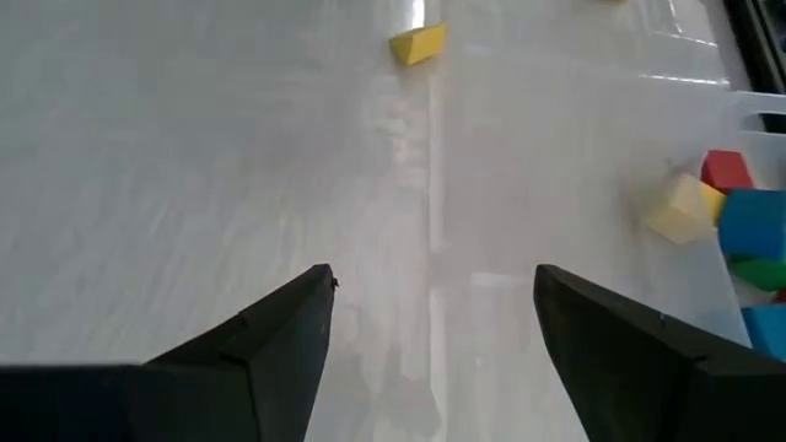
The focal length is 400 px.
What's the distance between the gripper's fingertips and the cube at 725,167 (centimetres)? Just the number.
Answer: 26.8
How far must I push the gripper forward so the fingertips line up with the yellow block at 415,44 (centimetres)? Just the number.
Answer: 22.2
Which direction, up or down in its own view, must the hand go to point right at the yellow block at 415,44?
Answer: up
